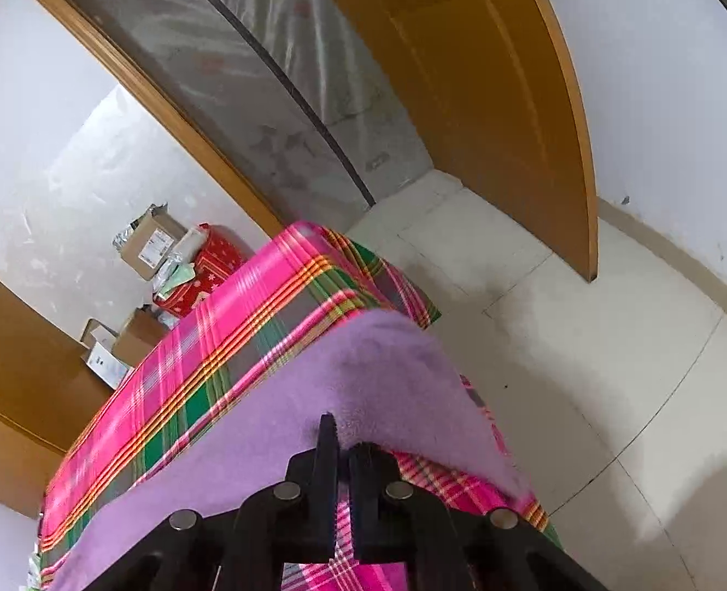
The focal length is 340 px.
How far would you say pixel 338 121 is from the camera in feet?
4.512

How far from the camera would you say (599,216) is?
979mm

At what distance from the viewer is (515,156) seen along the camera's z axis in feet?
2.880

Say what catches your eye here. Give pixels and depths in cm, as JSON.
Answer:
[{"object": "tiled floor", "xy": [592, 334], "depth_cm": 78.0}, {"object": "plaid cover", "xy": [215, 367], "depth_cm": 28.9}]

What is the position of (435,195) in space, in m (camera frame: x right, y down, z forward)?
(0.343, -0.474, 1.519)

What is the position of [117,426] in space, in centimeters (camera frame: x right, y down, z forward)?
(-32.4, 16.4, 33.0)

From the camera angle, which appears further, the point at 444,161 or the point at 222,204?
the point at 444,161

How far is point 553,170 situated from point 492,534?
2.998 feet

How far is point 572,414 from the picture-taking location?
690 millimetres

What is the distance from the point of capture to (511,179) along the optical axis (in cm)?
99.6

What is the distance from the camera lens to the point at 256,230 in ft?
3.984

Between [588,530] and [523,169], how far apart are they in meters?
0.975

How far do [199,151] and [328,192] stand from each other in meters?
0.688

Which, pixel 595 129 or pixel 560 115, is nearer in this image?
pixel 560 115

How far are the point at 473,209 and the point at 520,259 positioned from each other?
1.195 ft

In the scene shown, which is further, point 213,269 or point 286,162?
point 286,162

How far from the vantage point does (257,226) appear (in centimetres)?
120.9

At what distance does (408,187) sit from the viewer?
5.516ft
